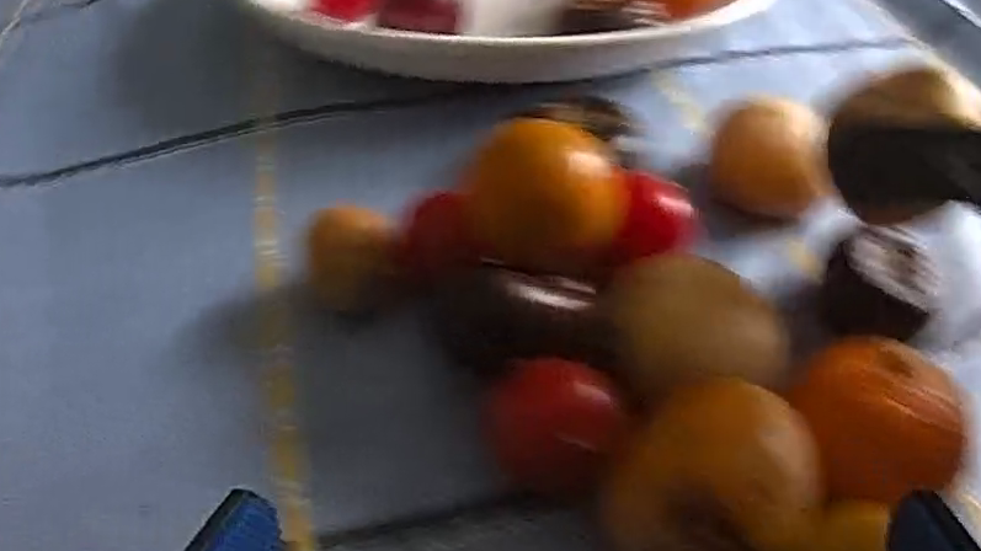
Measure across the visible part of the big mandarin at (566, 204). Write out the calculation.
Physical span ~ 3.9 cm
Edges: (471, 172), (620, 222)
Span in pixels = sqrt((620 - 471)**2 + (222 - 172)**2) = 157 px
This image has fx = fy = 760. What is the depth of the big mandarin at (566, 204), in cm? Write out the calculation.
Depth = focal length * physical span / span in pixels = 760 * 3.9 / 157 = 18.9 cm
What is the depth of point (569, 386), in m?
0.159
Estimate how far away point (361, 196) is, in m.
0.236
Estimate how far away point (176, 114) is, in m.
0.260
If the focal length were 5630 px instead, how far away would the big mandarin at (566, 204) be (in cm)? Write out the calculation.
Depth = focal length * physical span / span in pixels = 5630 * 3.9 / 157 = 139.9 cm
